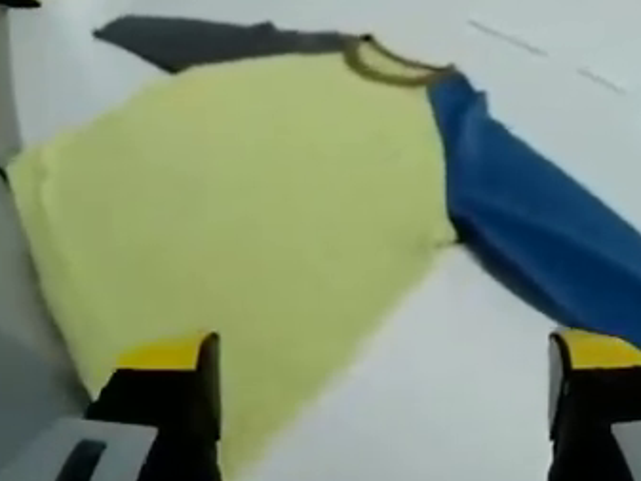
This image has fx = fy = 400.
- For this image, determine the depth of the grey sleeve at 193,42. Report lengths in m. Just the number.
= 0.481
- camera to the blue sleeve at 581,255 distance pls
Report lengths in m. Just the number.
= 0.249
- Along the optical axis, what's the offset from the spot at 619,365 to the spot at 162,168? Report lengths in m. Just the number.
= 0.260
- Now find how far the blue sleeve at 581,255 is from the grey sleeve at 193,42. Report lengths in m. Just the number.
= 0.515
- Is the spot at 174,352 nearer to the camera than the spot at 44,248, or the other way round?
= spot at 174,352
- What distance is the spot at 240,16 from the camera at? Report lengths in m. Just the number.
= 0.530
- How far does the camera sit from the spot at 278,244? Report lengths in m. Just the number.
= 0.283
